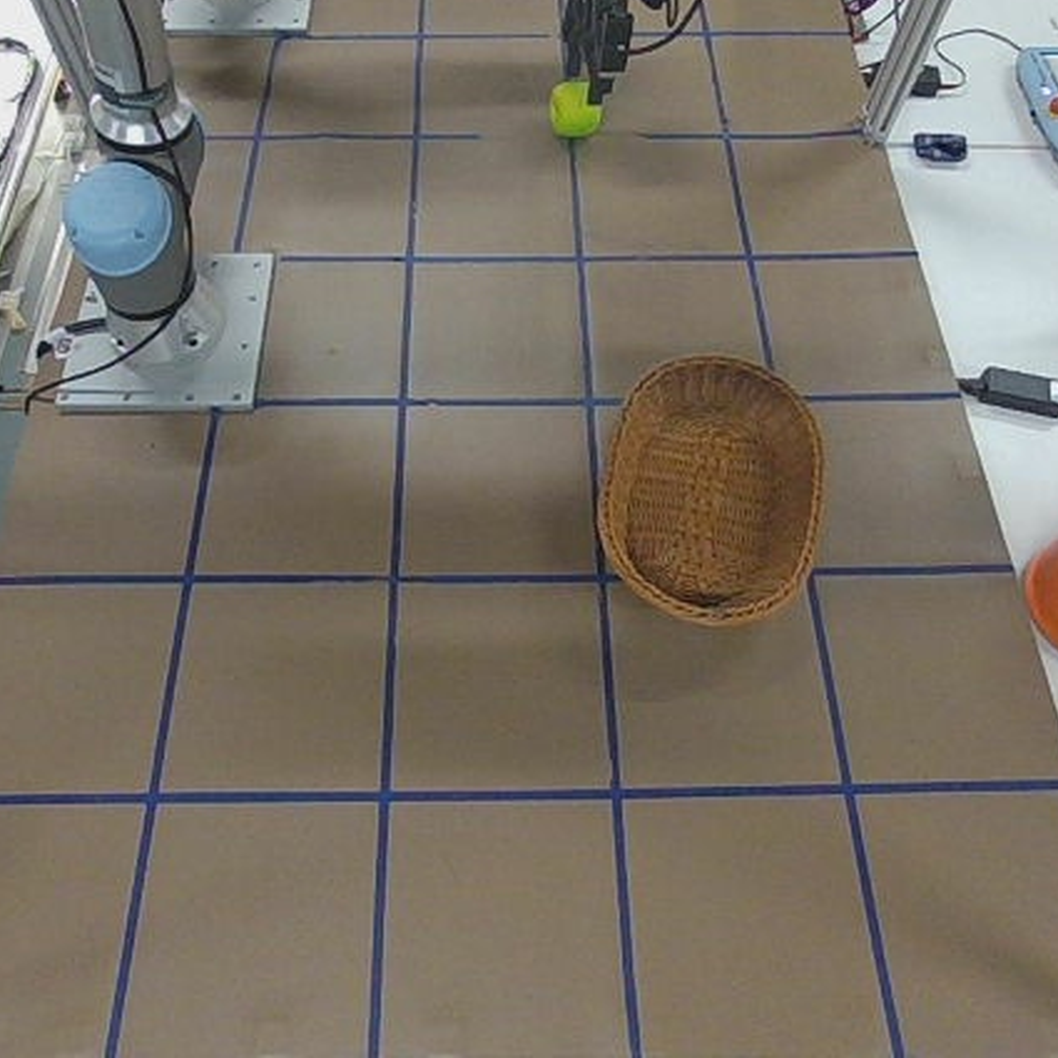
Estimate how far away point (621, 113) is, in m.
1.450
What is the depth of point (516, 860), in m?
0.915
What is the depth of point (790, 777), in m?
0.950
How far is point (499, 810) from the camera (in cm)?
93.6
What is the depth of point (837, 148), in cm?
139.8
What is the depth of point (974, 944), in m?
0.873
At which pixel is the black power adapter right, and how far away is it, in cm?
(1001, 387), 125.3 cm
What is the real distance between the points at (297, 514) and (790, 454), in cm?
59.4
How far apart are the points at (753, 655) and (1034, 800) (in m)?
0.304
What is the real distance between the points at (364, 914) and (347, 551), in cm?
38.4
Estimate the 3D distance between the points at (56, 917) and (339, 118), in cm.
113.1
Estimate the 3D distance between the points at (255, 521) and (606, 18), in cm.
67.4
